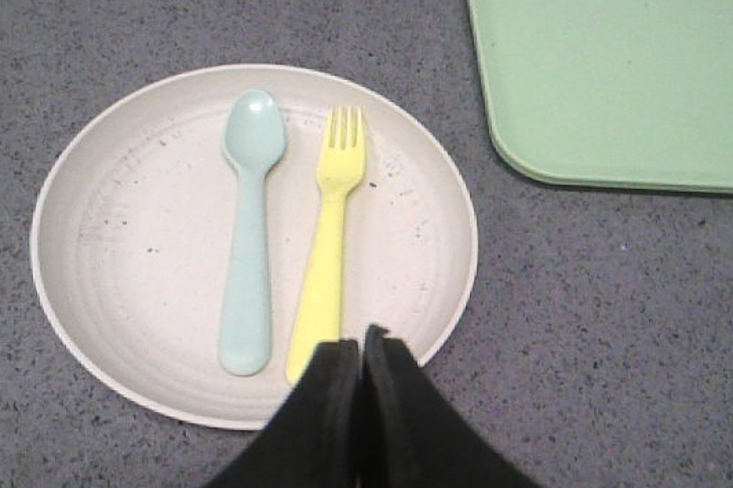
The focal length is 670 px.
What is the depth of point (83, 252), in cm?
31.0
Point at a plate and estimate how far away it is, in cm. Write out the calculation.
Position in the image: (135, 203)
Endpoints: (48, 318), (449, 159)
Size in the image = sqrt((449 - 48)**2 + (318 - 159)**2) = 431 px
Physical size ~ 19.8 cm
Depth = focal length * physical size / size in the image = 670 * 19.8 / 431 = 30.8 cm
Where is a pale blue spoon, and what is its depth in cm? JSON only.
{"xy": [255, 139], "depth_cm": 35.6}
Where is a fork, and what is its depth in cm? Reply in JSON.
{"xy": [341, 160], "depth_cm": 36.0}
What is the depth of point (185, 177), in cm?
34.9
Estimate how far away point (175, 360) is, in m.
0.29
